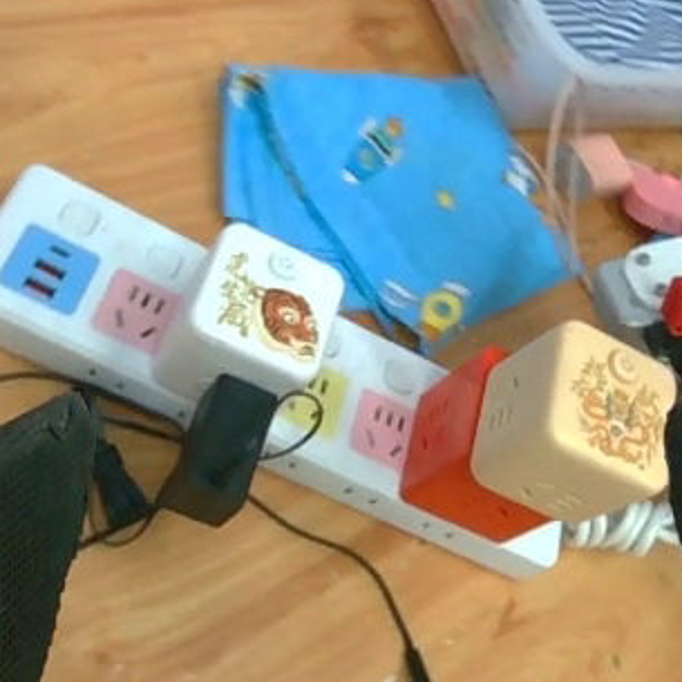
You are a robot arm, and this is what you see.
### If the image centre were the origin and the x-axis pointed left, would the white power strip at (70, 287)'s x value be positive or negative?
(1) negative
(2) positive
(2)

### Trimming a strip off just one side edge, which side, right or left, would you crop to cut out the white power strip but keep the black plug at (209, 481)?
(1) right
(2) left
(2)

### Scanning the photo from its left edge to its right, does the centre come before or after the black plug?
(1) after
(2) before
(1)

